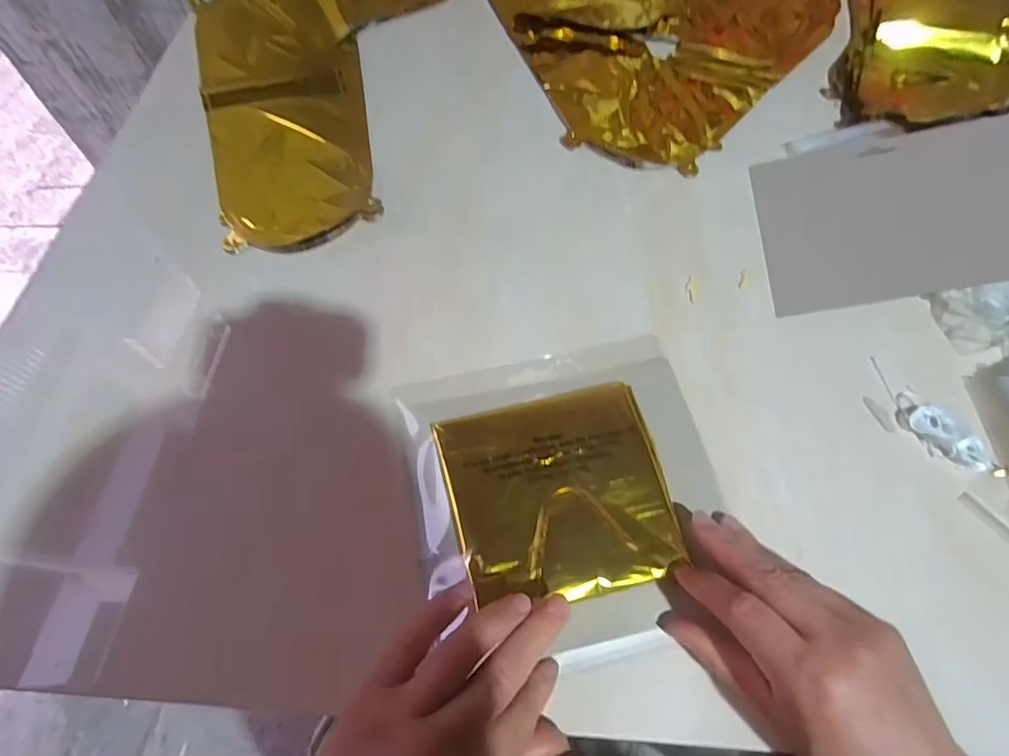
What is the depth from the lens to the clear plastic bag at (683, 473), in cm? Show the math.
Edge pixels: (536, 359), (598, 662)
Physical size across the view ≈ 19.6 cm
Size in pixels = sqrt((598 - 536)^2 + (662 - 359)^2) = 309 px
Focal length ≈ 510 px
Distance = focal length * physical size / size in pixels = 510 * 19.6 / 309 = 32.3 cm
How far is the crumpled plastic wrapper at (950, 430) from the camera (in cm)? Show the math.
Edge pixels: (897, 394), (992, 472)
Physical size across the view ≈ 8.4 cm
Size in pixels = sqrt((992 - 897)^2 + (472 - 394)^2) = 123 px
Distance = focal length * physical size / size in pixels = 510 * 8.4 / 123 = 34.8 cm
